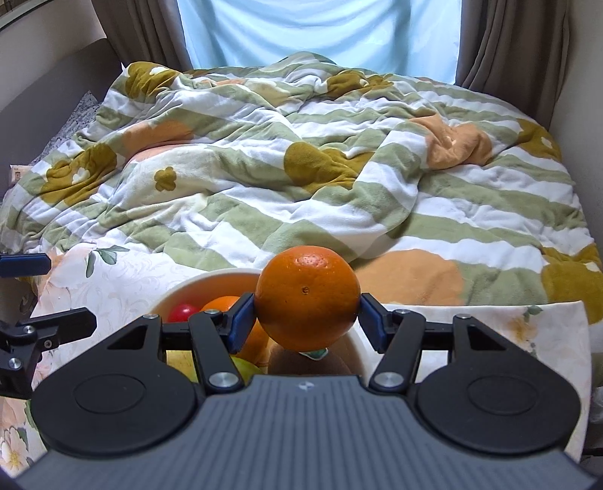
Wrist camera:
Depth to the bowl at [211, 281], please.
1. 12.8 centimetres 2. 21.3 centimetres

2

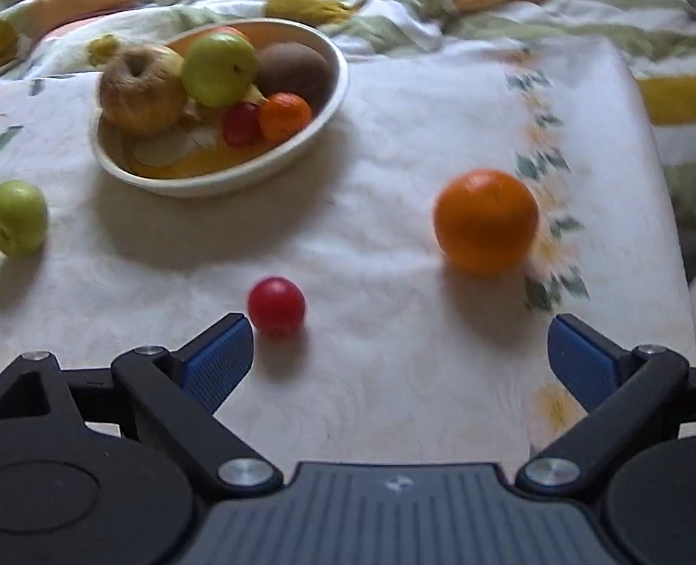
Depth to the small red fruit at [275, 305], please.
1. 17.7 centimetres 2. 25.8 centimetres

2

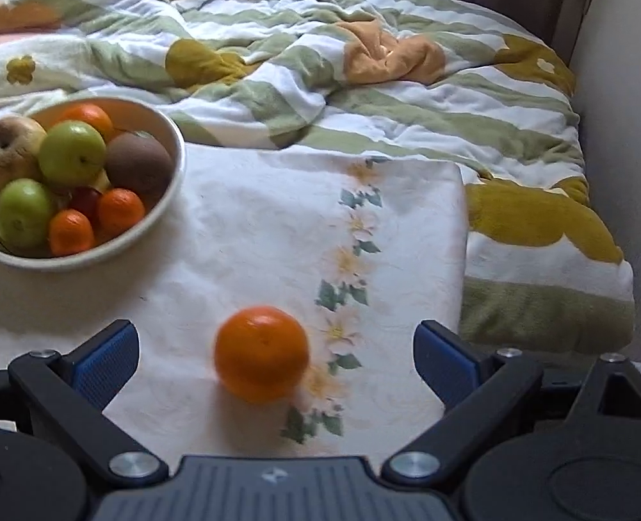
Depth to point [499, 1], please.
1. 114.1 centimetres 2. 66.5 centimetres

1

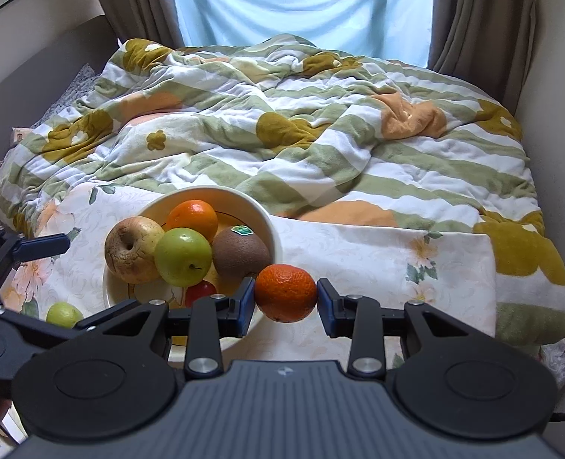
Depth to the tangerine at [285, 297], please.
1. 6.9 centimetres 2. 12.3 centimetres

2

